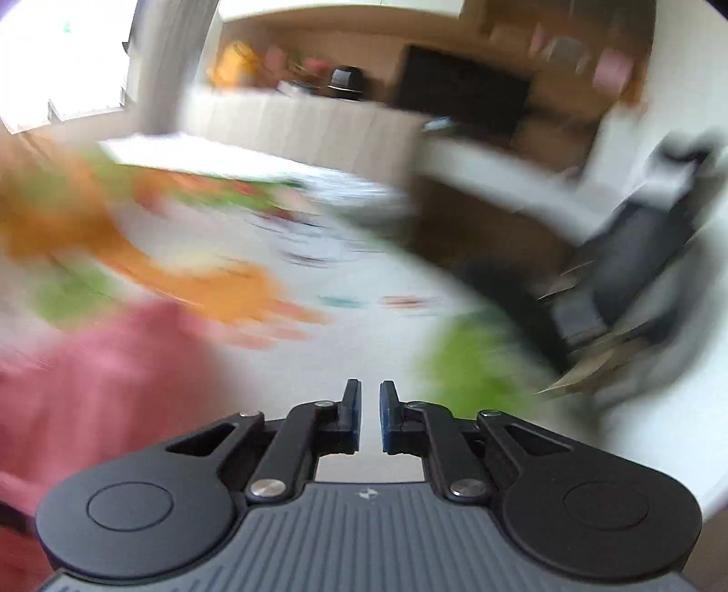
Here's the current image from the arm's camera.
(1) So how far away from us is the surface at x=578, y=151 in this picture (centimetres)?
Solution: It's about 140.2 cm away.
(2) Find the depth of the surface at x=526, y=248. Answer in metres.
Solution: About 1.615 m.
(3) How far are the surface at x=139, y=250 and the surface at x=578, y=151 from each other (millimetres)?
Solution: I'd say 1889 mm.
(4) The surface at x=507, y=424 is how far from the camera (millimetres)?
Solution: 82 mm from the camera.
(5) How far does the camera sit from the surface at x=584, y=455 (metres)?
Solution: 0.061 m.
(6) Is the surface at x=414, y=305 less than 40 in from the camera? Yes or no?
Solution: yes
